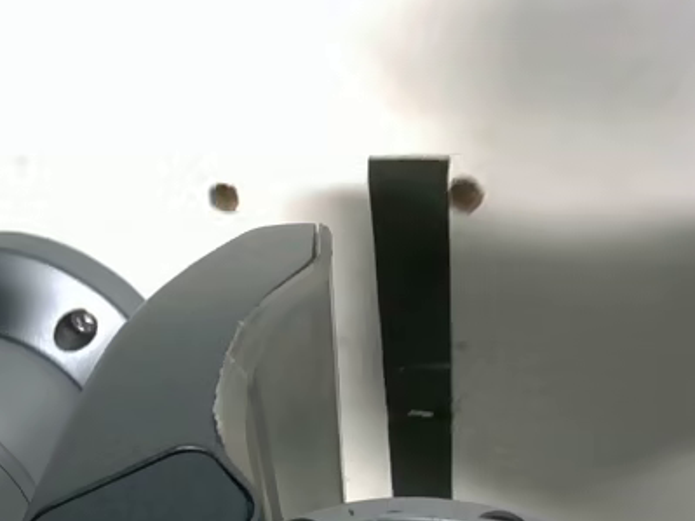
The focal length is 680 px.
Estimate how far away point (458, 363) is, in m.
0.195
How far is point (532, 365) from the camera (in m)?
0.190
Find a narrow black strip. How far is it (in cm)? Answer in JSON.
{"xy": [406, 185], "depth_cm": 17.1}
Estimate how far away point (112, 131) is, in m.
0.182
